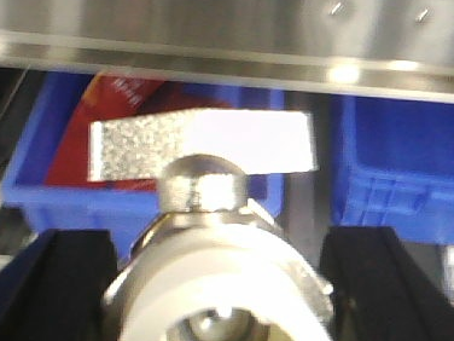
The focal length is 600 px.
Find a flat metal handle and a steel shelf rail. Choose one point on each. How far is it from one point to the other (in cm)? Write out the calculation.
Flat metal handle: at (202, 143), depth: about 11.7 cm
Steel shelf rail: at (222, 15), depth: about 43.1 cm
Gap in the image plane: about 6.8 cm
Depth gap = 43.1 - 11.7 = 31.4 cm
Total distance = sqrt(gap in the image plane^2 + depth gap^2) = sqrt(6.8^2 + 31.4^2) = 32.1 cm
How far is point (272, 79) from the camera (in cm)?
46.0
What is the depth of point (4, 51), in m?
0.477
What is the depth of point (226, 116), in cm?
12.6
